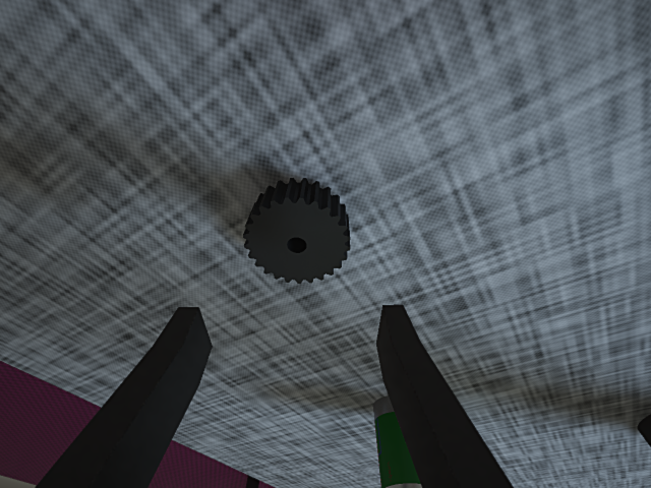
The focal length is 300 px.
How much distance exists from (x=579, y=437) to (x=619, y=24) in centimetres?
40.8

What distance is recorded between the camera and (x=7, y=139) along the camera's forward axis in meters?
0.145

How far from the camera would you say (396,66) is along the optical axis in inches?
4.86

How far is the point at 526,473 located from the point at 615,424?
0.507ft

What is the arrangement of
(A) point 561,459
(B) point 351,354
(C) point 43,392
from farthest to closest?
(C) point 43,392 > (A) point 561,459 > (B) point 351,354

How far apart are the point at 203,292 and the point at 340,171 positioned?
0.127m

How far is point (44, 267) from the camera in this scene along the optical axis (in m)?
0.196

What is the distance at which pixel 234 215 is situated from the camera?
16.8 centimetres

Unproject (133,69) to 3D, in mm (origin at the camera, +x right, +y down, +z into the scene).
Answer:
(-81, -73, 126)

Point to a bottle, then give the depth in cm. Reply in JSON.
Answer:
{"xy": [393, 448], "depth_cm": 25.2}

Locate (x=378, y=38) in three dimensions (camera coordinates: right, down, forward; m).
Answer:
(0.021, -0.081, 0.118)

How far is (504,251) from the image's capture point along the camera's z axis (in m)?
0.180

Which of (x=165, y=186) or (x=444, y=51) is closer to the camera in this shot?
(x=444, y=51)

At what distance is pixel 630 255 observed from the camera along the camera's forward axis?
0.589ft

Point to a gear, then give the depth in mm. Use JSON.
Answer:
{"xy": [300, 223], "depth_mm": 145}

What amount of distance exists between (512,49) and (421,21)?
0.038m

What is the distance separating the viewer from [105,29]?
0.388ft

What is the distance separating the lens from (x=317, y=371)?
0.263m

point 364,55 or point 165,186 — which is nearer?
point 364,55
